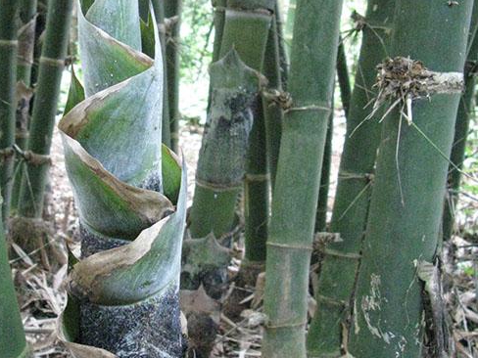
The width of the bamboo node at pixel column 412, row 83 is 10 centimetres.
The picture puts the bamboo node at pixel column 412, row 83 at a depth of 142 centimetres.
